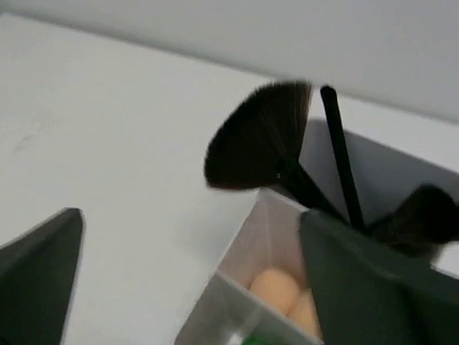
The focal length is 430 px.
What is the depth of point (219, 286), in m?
0.245
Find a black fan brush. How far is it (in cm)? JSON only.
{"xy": [253, 151], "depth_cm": 23.3}
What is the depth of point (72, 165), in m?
0.461
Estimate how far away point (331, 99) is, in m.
0.231
